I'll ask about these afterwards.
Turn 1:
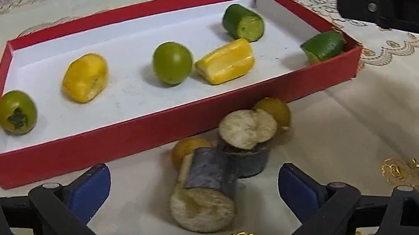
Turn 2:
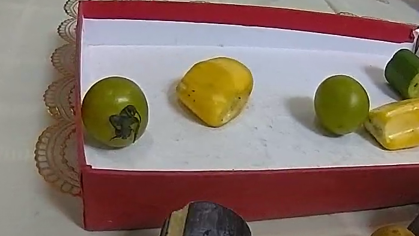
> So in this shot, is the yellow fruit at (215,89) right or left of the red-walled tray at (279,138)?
Left
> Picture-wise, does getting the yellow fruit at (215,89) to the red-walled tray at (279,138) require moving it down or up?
Down
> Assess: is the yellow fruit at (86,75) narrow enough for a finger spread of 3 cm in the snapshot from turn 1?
No
